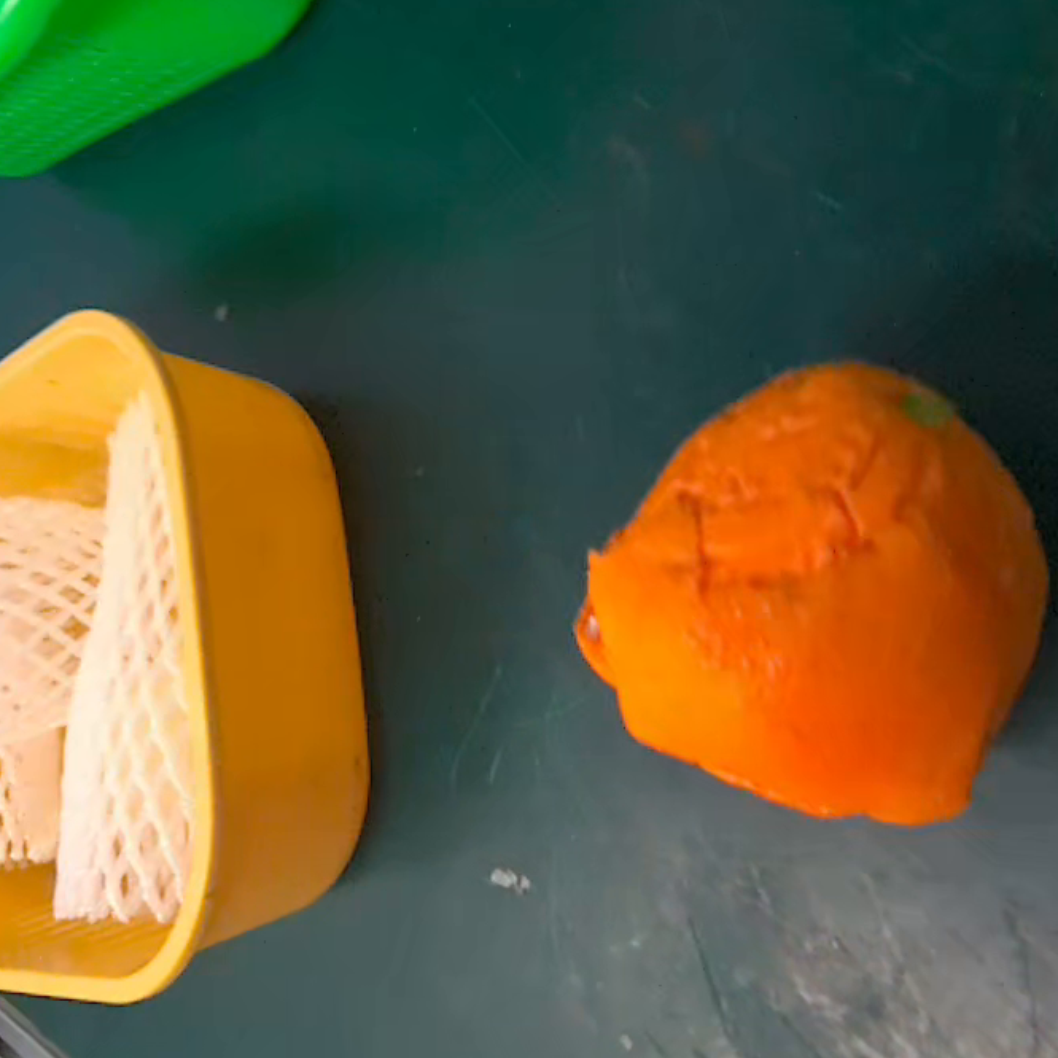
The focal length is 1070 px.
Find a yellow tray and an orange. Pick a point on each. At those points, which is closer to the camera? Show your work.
Yellow tray: at (21, 435), depth ≈ 34.4 cm
Orange: at (816, 587), depth ≈ 14.8 cm
Comparison: 14.8 < 34.4
Answer: orange
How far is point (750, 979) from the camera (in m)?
0.217
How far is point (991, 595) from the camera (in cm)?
15.0
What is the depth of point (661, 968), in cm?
23.2
